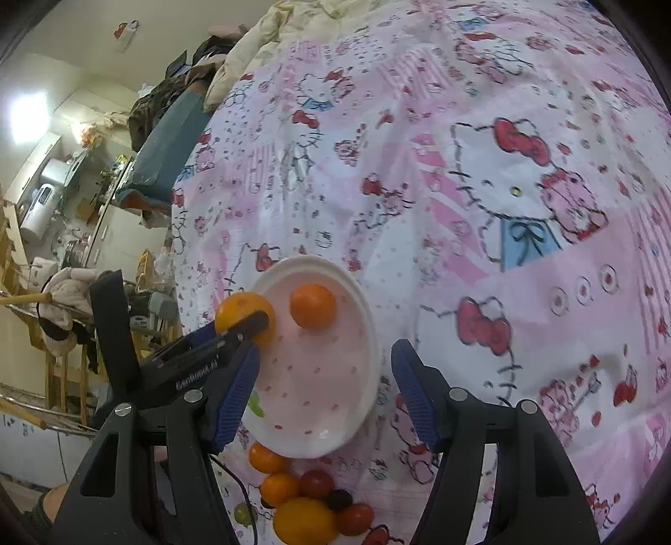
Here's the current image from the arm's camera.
How far off is the point at x=347, y=484 from whoever took this picture? Answer in cm. Reply in plain English.
Approximately 17.9cm.
Length of the straight line joining the point at x=215, y=277 and the point at x=538, y=252? Answer in cm. Reply in plain English.
I get 38.4cm.
Which is closer to where the photo was taken from, the point at x=225, y=177 or the point at x=538, y=252? Reply in plain English.
The point at x=538, y=252 is in front.
How far back is the point at x=278, y=382 relative to the point at x=542, y=312, as seen by the camera? Answer in cm. Reply in plain English.
It's 14.0cm farther away.
what's the real distance the point at x=347, y=484 to the point at x=278, y=382
Answer in cm. Reply in plain English.
~13.3cm
